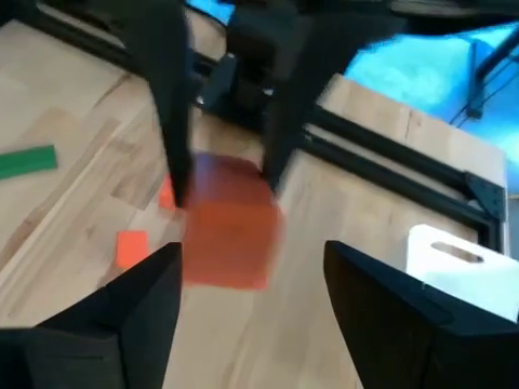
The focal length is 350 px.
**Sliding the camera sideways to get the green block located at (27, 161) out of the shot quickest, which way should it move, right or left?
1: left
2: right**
2

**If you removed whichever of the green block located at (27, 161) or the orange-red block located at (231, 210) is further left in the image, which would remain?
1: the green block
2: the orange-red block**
2

